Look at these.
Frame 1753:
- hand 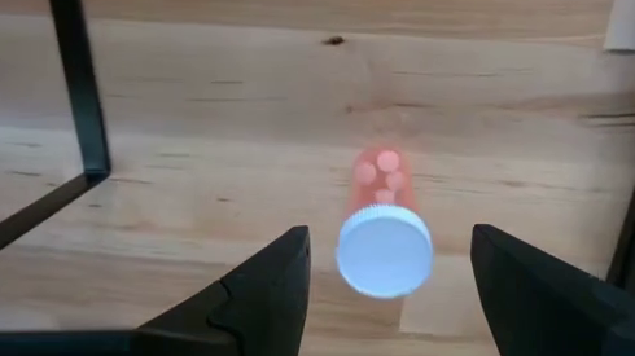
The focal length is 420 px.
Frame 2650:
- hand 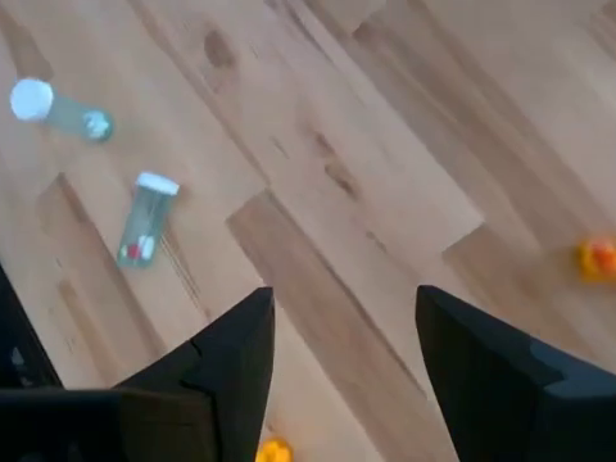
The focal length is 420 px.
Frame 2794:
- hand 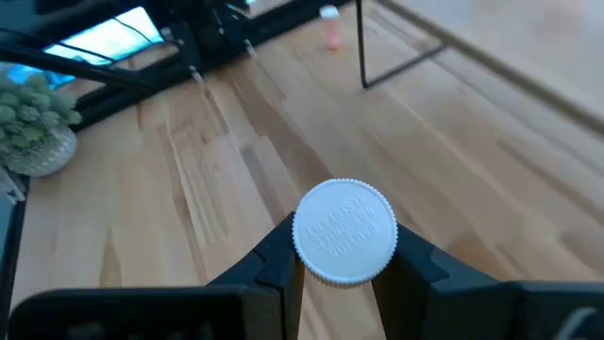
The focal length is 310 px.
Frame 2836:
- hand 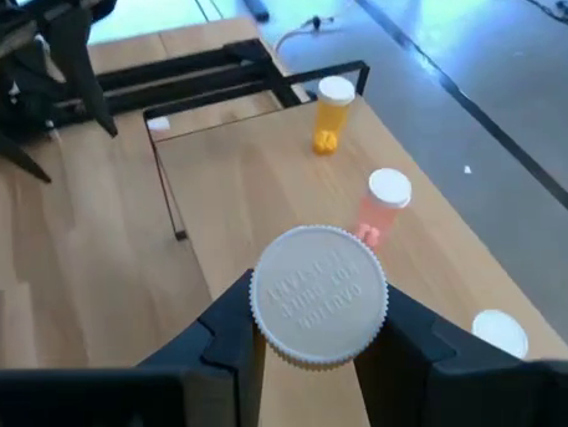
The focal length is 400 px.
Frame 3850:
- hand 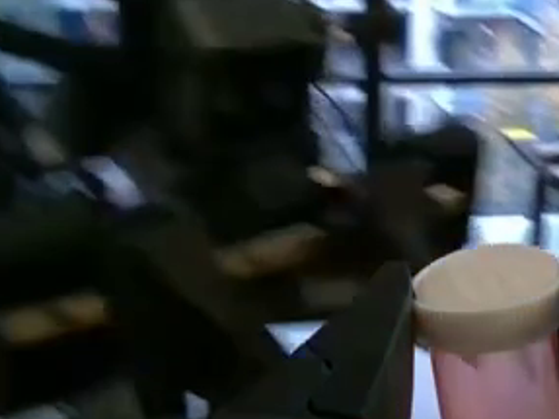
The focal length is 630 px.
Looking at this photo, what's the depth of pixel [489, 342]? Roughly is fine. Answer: 98 mm
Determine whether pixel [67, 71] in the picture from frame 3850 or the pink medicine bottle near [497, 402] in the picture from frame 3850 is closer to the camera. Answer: The pink medicine bottle near [497, 402] in the picture from frame 3850
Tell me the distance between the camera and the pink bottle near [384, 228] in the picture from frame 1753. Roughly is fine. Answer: 111 mm
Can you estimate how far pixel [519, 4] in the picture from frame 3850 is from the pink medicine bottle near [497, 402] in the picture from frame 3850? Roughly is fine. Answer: 3596 mm
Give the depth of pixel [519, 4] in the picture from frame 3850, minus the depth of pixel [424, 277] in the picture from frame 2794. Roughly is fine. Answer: 3195 mm
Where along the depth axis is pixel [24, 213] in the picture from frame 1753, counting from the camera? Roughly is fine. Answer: 153 mm
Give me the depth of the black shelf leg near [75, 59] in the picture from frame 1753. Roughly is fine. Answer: 169 mm
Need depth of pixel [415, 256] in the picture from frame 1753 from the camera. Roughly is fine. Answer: 112 mm
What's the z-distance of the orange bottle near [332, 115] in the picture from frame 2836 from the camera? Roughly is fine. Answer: 299 mm
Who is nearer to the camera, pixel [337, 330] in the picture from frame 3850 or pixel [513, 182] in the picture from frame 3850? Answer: Pixel [337, 330] in the picture from frame 3850
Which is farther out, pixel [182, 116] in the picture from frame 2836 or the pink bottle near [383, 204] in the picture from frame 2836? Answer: Pixel [182, 116] in the picture from frame 2836
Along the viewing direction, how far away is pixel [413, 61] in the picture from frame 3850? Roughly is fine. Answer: 3393 mm
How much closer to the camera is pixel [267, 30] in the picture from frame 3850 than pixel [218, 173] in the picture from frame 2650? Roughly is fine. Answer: 47 mm
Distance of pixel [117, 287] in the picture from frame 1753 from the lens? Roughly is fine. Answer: 210 mm
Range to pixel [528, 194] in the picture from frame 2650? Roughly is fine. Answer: 231 mm
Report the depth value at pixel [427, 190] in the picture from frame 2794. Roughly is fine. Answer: 329 mm
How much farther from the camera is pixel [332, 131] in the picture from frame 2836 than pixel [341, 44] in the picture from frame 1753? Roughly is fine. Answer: 162 mm
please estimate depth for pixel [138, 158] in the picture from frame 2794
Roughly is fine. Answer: 452 mm
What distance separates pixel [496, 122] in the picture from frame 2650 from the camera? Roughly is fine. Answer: 237 mm
